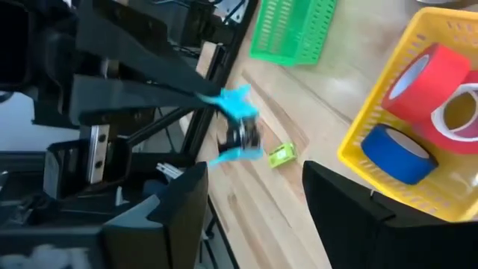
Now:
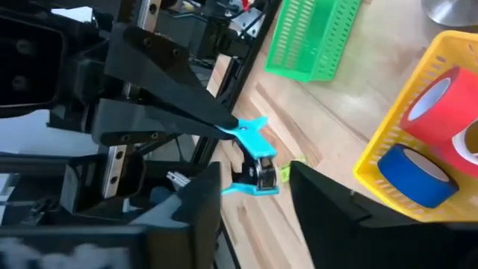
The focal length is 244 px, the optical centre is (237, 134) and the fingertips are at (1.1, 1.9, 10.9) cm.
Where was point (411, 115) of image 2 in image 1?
[392, 94]
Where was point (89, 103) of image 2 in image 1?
[64, 83]
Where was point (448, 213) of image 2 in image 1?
[429, 188]
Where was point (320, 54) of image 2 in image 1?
[303, 37]
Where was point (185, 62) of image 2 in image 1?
[163, 37]
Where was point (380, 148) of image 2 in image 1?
[363, 129]
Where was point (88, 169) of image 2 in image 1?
[70, 154]
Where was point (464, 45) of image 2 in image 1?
[443, 22]
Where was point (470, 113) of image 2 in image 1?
[448, 88]
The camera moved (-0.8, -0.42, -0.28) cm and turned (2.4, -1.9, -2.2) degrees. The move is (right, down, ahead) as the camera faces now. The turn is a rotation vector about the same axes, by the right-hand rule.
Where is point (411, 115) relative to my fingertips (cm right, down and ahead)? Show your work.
Match in image 1: (392, 94)
Lens distortion: small
Corrected for the turn = (392, 94) rotated by (-2.4, 1.9, 2.2) degrees = (404, 110)
Disparity in x = 404 - 411 = -7 px, too small to triangulate
Estimated depth ≈ 20.8 cm
Right of the camera ≈ 15.0 cm
Down from the camera ≈ -1.7 cm
From the fingertips = (right, down, depth) - fingertips = (15.0, -1.7, 20.8) - (1.1, 1.9, 10.9) = (13.9, -3.6, 9.9) cm
Is that point where the fingertips would close? no
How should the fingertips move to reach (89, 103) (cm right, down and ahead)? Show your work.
Match in image 1: (64, 83)
Lens distortion: too large to triangulate
Estimated depth ≈ 14.6 cm
Right of the camera = (x - centre x) × depth / focal length = (89 - 237) × 14.6 / 244 = -8.9 cm
Down from the camera = (y - centre y) × depth / focal length = (103 - 134) × 14.6 / 244 = -1.9 cm
From the fingertips = (right, down, depth) - fingertips = (-8.9, -1.9, 14.6) - (1.1, 1.9, 10.9) = (-10.0, -3.8, 3.7) cm
Is that point where the fingertips would close? no
